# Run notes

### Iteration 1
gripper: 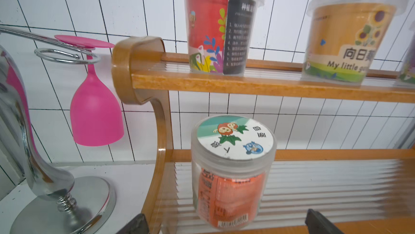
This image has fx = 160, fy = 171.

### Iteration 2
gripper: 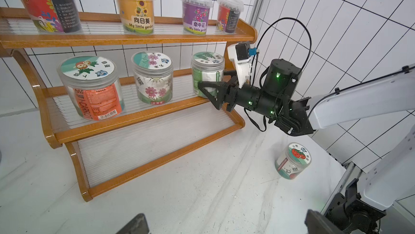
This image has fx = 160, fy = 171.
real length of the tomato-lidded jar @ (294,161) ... 116 millimetres.
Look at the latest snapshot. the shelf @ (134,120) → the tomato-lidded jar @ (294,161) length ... 437 millimetres.
